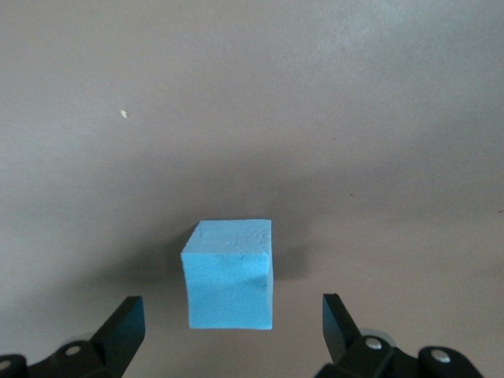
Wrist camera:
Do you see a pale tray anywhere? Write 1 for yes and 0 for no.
0
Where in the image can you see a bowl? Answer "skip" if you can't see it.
skip
